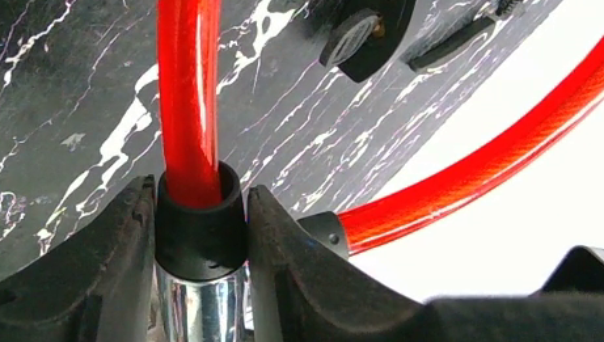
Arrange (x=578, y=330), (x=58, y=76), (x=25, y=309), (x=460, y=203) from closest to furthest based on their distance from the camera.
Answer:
(x=578, y=330)
(x=25, y=309)
(x=58, y=76)
(x=460, y=203)

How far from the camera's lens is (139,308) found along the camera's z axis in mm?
114

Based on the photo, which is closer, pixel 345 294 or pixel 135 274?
pixel 345 294

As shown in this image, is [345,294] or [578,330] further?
[345,294]

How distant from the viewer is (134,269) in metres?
0.103

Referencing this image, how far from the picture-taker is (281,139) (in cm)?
32.1

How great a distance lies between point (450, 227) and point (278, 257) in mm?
639

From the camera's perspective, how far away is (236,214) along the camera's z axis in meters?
0.136

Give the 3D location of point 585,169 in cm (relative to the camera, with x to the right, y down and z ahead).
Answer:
(30.1, -0.4, 66.7)

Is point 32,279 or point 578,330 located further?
point 32,279

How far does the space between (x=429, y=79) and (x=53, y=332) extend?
447 millimetres

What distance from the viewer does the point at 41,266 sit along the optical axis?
0.279 ft

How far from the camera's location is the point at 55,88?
0.499 feet

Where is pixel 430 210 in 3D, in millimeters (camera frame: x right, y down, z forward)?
(37, 11, 177)

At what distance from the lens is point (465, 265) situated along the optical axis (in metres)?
0.703

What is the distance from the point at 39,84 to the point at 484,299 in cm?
14.1

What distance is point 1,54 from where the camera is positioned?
0.128 meters

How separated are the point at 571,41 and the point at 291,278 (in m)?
0.673

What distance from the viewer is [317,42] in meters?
0.261

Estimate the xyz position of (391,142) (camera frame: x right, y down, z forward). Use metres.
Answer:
(0.080, -0.028, 0.546)

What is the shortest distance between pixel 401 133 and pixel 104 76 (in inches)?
16.09

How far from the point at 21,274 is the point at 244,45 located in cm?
14.7

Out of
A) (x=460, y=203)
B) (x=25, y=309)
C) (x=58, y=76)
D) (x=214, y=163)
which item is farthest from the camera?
(x=460, y=203)
